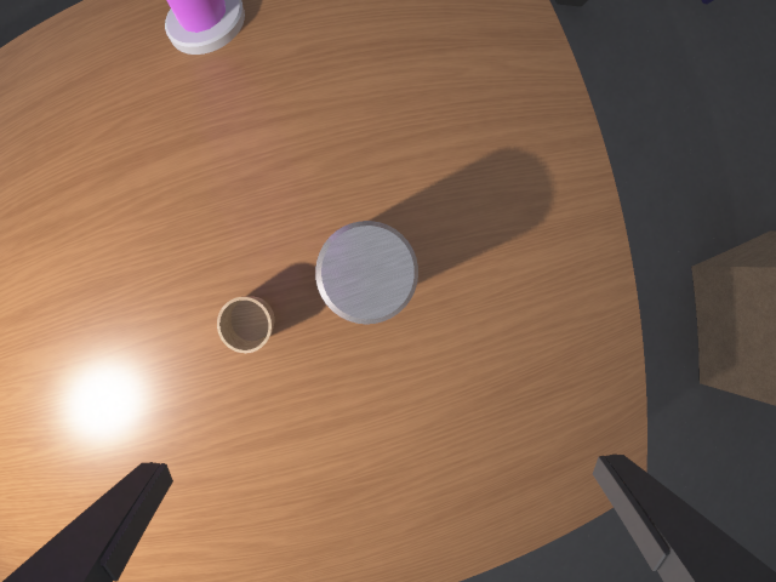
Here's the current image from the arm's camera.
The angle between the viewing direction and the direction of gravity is 10 degrees.
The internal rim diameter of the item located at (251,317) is 4.4 centimetres.
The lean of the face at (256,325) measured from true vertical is 90 degrees.
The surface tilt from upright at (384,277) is 90 degrees.
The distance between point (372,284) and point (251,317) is 15.0 centimetres.
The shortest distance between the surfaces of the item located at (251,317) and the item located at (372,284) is 4.9 centimetres.
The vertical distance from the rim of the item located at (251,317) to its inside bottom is 3.7 centimetres.
